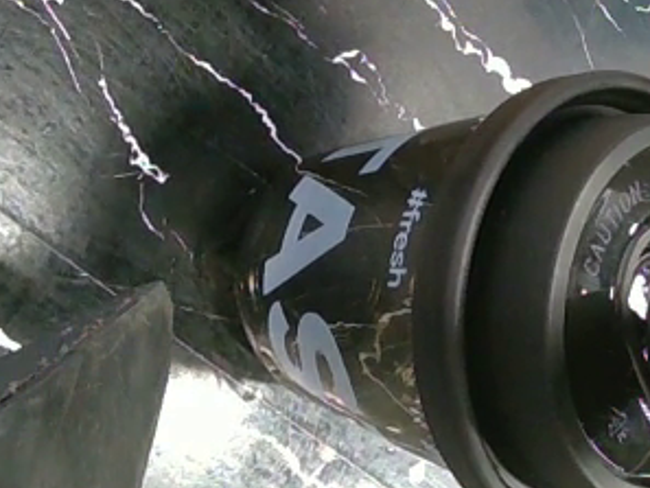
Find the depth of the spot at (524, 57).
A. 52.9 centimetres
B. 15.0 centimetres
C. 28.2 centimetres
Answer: C. 28.2 centimetres
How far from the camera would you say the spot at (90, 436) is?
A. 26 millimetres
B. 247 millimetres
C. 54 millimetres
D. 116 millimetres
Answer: D. 116 millimetres
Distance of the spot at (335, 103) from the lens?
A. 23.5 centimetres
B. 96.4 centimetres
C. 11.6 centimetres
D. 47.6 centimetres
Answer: A. 23.5 centimetres
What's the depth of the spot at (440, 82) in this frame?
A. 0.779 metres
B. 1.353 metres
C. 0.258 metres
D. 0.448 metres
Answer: C. 0.258 metres
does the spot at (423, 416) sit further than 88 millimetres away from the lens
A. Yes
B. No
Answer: A. Yes
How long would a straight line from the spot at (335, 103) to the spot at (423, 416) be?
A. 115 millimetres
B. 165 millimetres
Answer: A. 115 millimetres
